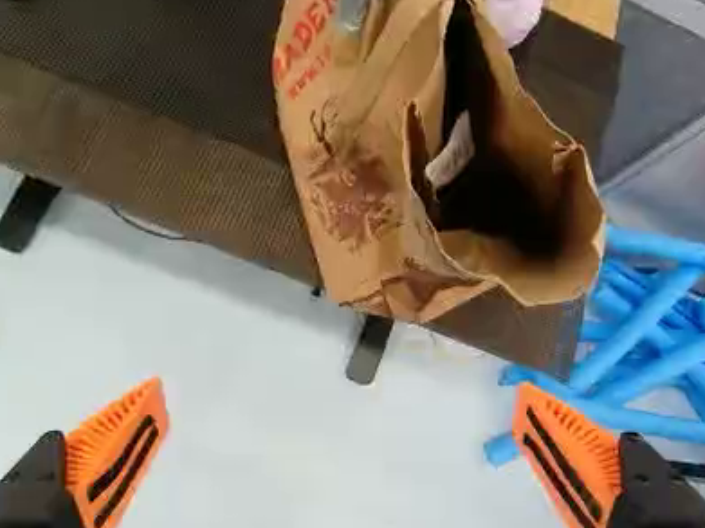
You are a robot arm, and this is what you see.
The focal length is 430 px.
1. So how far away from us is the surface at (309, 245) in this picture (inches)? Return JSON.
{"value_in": 17.7}
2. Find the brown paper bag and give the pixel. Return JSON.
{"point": [370, 197]}
